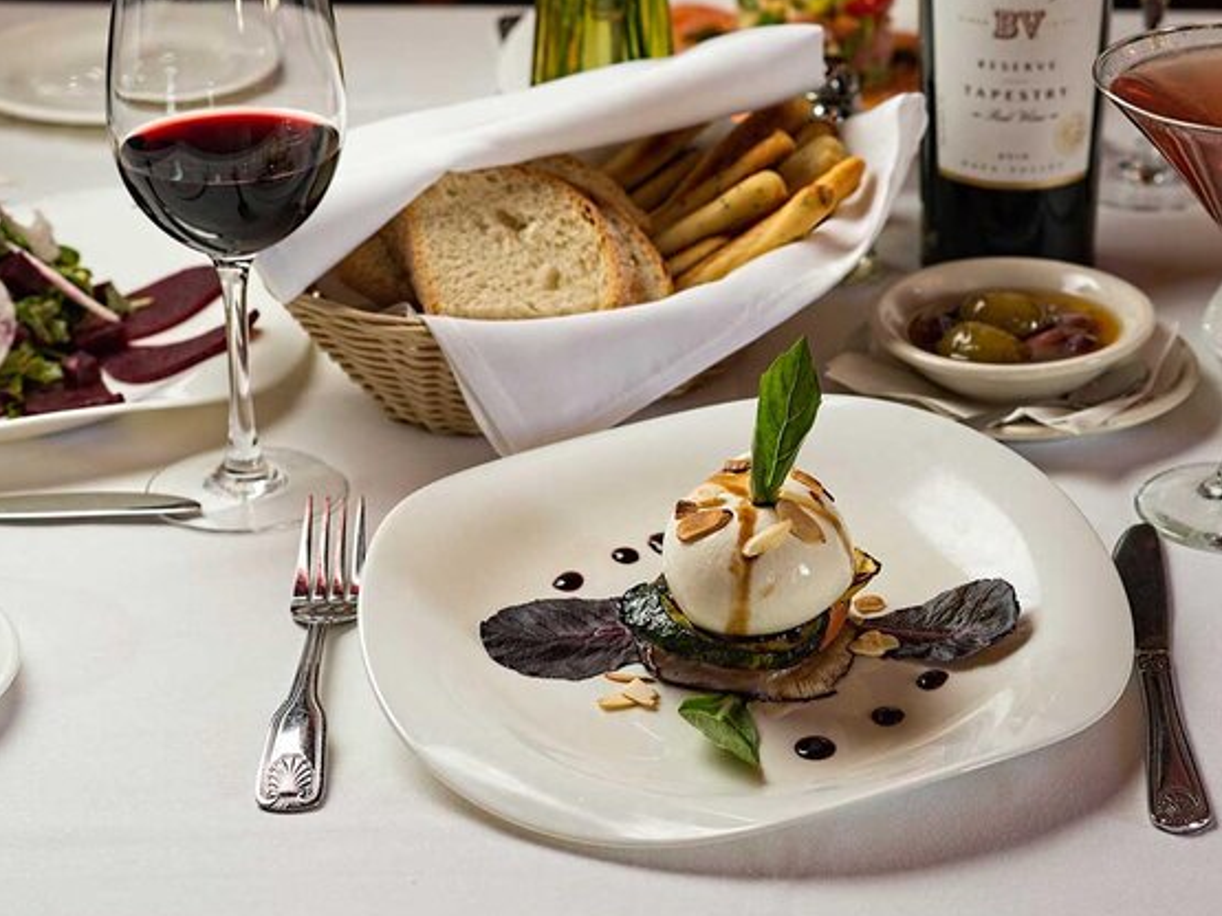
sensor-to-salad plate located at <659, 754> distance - 3.3 feet
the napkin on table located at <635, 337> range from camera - 4.0 feet
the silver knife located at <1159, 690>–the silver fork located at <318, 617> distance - 1.0 feet
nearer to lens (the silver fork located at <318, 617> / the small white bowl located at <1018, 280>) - the silver fork
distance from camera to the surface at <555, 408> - 4.0 feet
